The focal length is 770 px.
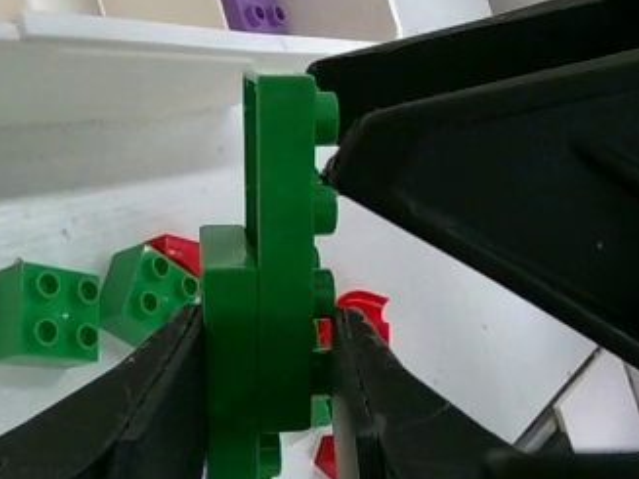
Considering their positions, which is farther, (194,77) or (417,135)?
(194,77)

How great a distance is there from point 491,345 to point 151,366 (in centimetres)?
46.9

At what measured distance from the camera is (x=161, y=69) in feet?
0.84

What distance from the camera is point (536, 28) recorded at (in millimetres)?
156

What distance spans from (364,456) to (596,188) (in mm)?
61

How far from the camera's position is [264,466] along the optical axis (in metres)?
0.14

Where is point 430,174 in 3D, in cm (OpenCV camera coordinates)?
(1.7, -1.0, 11.4)

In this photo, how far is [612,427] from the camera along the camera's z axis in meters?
0.70

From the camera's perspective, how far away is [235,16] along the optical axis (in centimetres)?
33.7

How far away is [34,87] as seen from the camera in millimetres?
234

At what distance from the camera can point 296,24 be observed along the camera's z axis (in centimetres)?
36.3

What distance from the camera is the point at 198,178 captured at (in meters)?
0.35

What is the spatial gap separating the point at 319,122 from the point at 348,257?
30.4 centimetres

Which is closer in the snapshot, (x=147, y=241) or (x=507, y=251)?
(x=507, y=251)

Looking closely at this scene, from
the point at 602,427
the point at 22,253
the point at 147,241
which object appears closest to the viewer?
the point at 22,253

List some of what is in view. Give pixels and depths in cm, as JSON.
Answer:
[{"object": "white three-compartment tray", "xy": [75, 24], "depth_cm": 19.6}]

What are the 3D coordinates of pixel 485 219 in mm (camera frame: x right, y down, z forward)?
(25, -3, 116)
